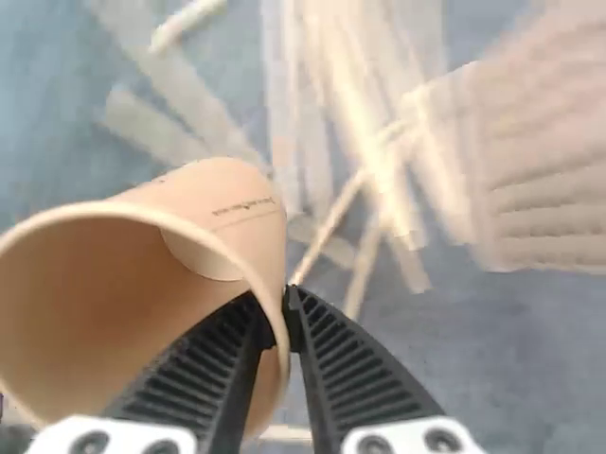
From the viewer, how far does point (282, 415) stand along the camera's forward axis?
10.54 inches

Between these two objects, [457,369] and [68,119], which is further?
[457,369]

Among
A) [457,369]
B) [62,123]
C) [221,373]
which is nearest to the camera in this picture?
[221,373]

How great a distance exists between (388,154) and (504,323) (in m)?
0.140

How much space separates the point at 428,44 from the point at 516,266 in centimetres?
15.6

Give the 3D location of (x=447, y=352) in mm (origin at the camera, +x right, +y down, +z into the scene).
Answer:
(90, 83, 286)

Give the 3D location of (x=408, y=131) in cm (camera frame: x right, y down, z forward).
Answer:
(6.4, -6.4, 28.4)

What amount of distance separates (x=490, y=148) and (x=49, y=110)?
0.269 metres

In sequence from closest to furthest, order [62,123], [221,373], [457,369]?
1. [221,373]
2. [62,123]
3. [457,369]

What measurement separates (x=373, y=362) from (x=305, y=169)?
0.620 ft

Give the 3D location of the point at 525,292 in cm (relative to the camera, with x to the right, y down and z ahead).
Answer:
(14.7, 4.4, 29.5)

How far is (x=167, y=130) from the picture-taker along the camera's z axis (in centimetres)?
26.3

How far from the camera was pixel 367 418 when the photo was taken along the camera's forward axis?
8.4 centimetres

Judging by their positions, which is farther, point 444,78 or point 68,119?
point 444,78

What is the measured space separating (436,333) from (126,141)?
232 mm

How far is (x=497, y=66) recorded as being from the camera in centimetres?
24.8

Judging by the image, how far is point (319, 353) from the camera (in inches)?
4.10

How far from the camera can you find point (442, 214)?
0.942 feet

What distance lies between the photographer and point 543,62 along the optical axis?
21.3 cm

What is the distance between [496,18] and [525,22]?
0.072 feet

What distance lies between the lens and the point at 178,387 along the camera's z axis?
89 mm

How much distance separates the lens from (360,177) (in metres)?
0.279

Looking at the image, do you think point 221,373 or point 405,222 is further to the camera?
point 405,222
